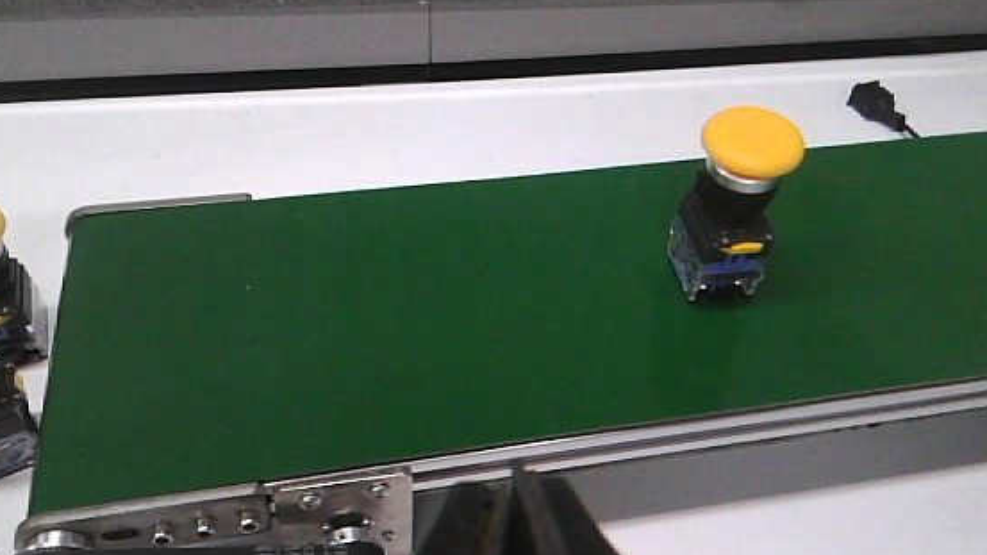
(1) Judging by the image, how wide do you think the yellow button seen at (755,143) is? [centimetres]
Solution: 3.7 centimetres.
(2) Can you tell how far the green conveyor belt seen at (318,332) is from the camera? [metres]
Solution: 0.353 metres.
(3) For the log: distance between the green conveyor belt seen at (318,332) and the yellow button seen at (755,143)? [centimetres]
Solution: 18.4 centimetres.
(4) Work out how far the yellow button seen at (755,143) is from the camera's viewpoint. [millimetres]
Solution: 325 millimetres.
